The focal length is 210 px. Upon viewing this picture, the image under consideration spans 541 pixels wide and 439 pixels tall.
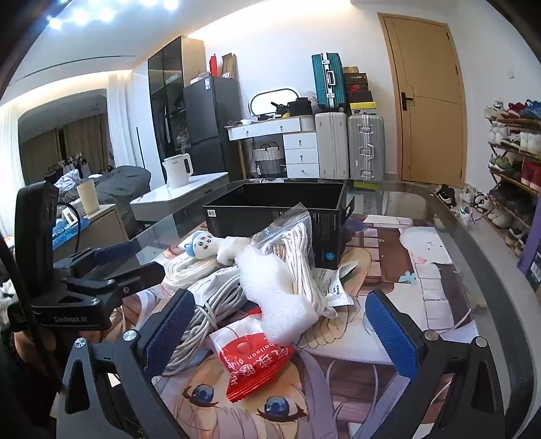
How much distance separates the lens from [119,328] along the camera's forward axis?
167 mm

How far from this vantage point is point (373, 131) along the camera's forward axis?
154.9cm

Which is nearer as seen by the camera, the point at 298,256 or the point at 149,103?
the point at 298,256

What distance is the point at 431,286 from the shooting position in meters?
0.18

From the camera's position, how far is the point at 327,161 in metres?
1.88

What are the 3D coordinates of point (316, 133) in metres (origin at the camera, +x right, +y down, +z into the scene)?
(0.341, -0.950, 1.786)

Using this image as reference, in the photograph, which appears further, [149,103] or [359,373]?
[149,103]

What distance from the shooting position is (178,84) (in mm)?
2004

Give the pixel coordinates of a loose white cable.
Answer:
(203, 314)

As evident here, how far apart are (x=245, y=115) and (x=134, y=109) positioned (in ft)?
6.72

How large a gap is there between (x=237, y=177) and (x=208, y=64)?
1.78 m

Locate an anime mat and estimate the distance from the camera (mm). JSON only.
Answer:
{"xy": [406, 304], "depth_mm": 171}

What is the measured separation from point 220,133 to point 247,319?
2386mm

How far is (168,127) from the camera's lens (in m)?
2.35

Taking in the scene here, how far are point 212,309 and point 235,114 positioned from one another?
264.5cm

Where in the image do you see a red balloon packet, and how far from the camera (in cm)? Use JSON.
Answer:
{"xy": [257, 365], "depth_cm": 11.8}

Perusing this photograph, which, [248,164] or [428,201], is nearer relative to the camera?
[428,201]

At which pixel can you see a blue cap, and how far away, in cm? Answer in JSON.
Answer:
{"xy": [194, 244], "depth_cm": 24.1}

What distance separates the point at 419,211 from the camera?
0.37 meters

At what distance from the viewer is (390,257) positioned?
9.55 inches

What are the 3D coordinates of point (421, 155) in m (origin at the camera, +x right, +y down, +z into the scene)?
(1.614, -0.896, 1.849)
